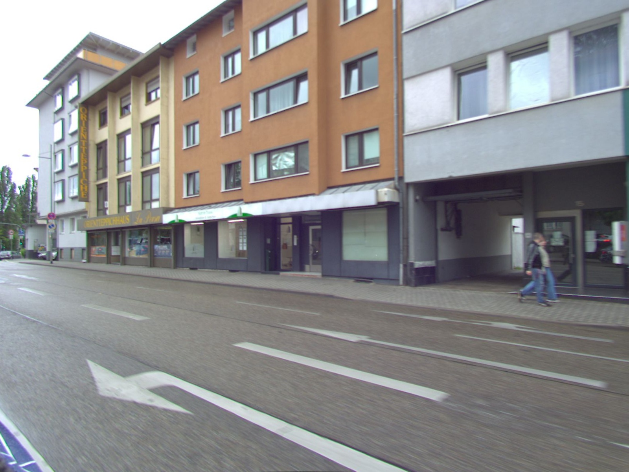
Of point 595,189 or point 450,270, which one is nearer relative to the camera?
point 595,189

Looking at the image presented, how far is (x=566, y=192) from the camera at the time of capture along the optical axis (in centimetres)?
1193

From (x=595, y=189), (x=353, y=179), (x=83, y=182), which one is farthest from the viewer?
(x=83, y=182)

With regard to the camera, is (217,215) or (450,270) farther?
(217,215)

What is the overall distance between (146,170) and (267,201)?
12816 millimetres

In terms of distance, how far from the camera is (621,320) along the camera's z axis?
8.00 m

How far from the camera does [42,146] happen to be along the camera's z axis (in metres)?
39.6

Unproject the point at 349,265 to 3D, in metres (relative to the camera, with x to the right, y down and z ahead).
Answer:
(1.31, 1.07, 14.88)

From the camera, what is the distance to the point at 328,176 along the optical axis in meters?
15.4

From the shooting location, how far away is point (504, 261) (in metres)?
20.8

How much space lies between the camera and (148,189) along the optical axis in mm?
26640

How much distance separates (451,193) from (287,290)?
6.66 metres

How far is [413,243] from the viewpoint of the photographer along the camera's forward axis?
1319 centimetres

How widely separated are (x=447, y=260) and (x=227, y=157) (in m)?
11.4

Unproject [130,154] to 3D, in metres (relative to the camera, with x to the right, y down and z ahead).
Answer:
(-12.23, -5.27, 25.81)

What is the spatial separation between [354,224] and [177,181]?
12.5 meters

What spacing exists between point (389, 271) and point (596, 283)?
595cm

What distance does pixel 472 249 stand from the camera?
1736cm

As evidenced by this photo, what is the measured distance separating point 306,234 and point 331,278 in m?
3.05

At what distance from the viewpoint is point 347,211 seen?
1506 cm

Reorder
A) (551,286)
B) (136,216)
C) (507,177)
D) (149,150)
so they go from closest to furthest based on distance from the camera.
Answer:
(551,286) < (507,177) < (136,216) < (149,150)

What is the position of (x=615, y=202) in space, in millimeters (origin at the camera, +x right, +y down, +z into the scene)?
(8420, -915, 11173)

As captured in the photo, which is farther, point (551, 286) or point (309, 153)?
point (309, 153)
